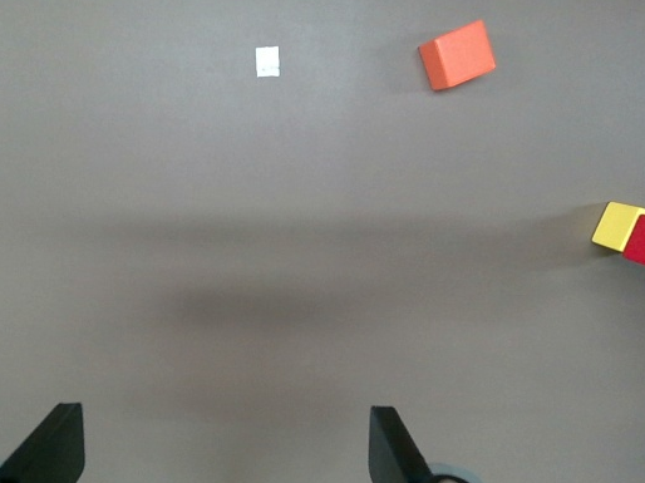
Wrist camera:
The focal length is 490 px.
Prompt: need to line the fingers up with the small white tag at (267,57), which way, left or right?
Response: right

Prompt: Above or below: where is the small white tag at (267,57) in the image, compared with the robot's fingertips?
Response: above

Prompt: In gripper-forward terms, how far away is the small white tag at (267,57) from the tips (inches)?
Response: ~14.8 inches

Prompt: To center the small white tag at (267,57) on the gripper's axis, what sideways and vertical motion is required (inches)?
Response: 0.8 inches to the right, 8.6 inches up

